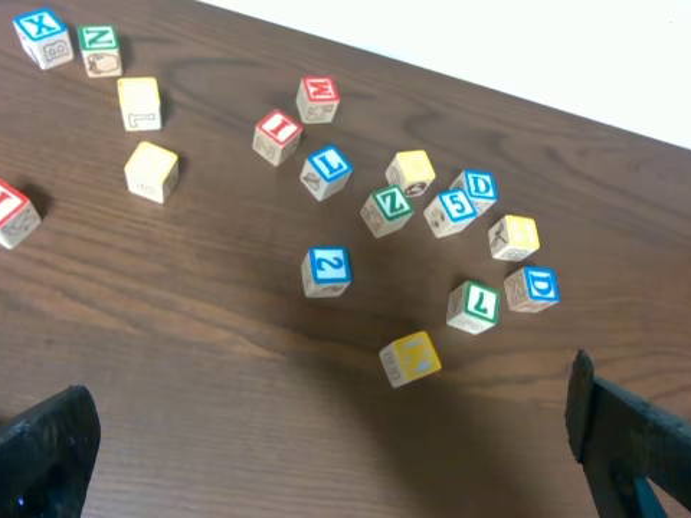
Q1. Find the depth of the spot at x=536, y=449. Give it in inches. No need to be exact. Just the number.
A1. 15

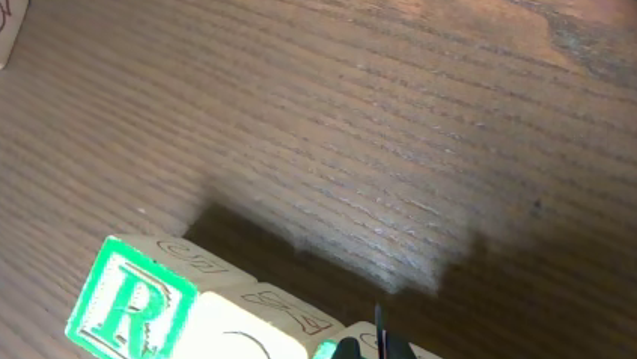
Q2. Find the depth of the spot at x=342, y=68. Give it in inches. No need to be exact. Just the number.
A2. 6

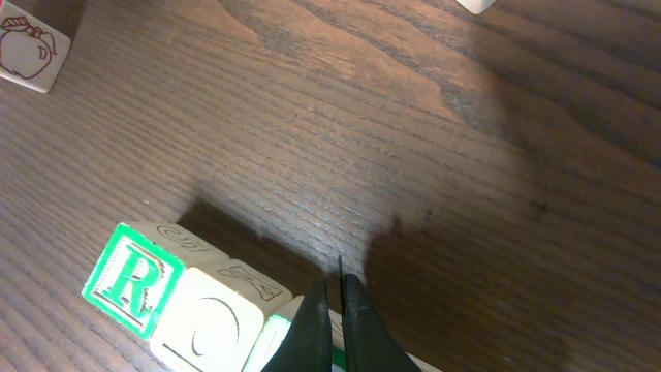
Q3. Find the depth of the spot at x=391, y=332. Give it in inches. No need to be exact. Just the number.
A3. 5

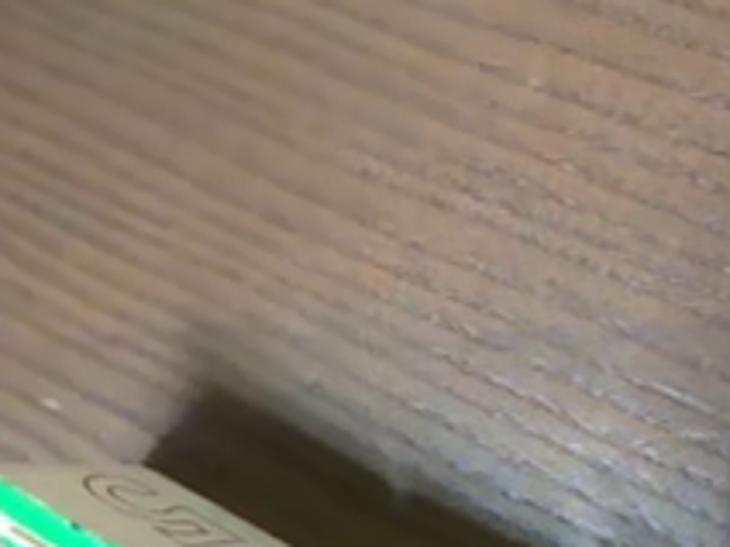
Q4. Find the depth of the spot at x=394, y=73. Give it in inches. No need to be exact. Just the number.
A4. 6

